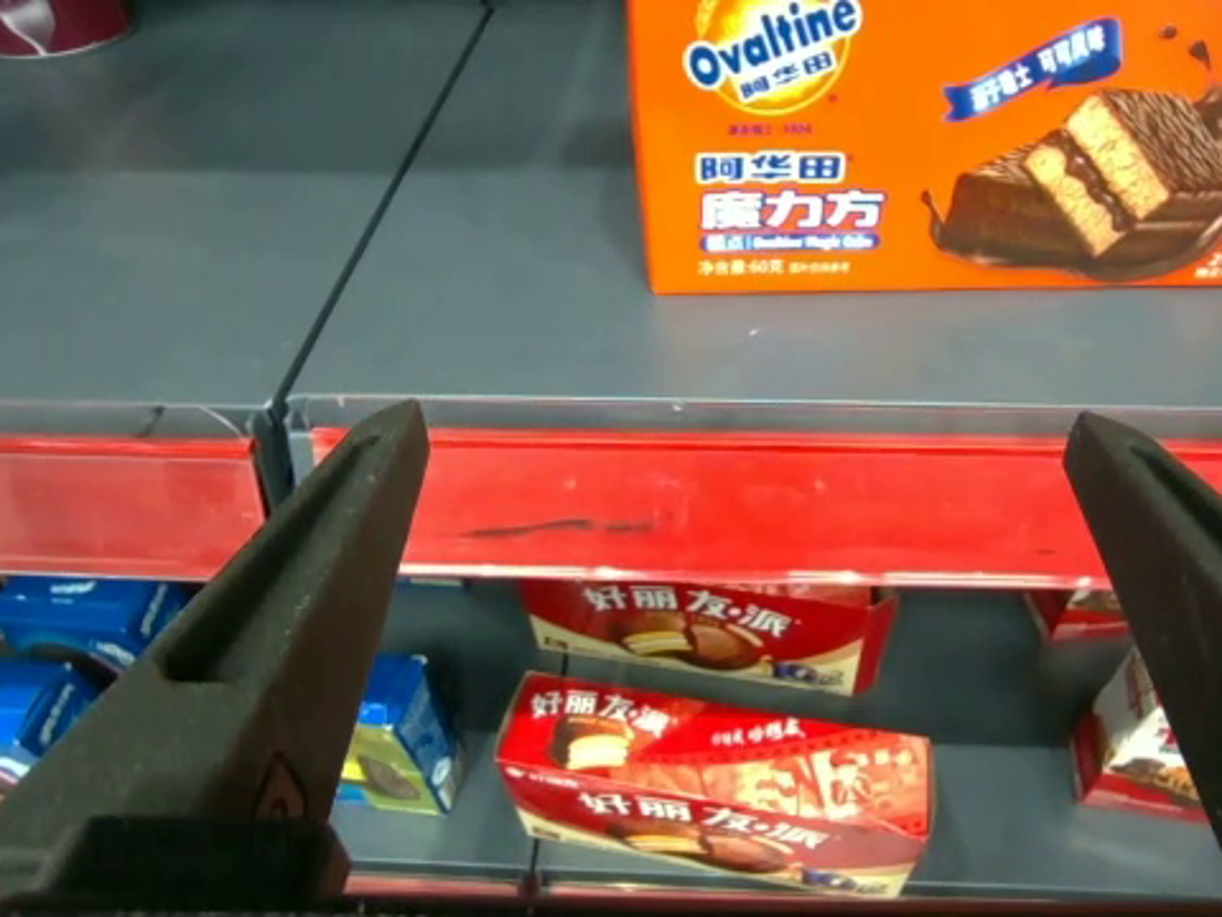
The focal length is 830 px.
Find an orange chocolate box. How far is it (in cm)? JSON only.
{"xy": [780, 798], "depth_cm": 46.1}
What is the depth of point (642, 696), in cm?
50.0
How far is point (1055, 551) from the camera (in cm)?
21.3
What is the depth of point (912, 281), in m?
0.246
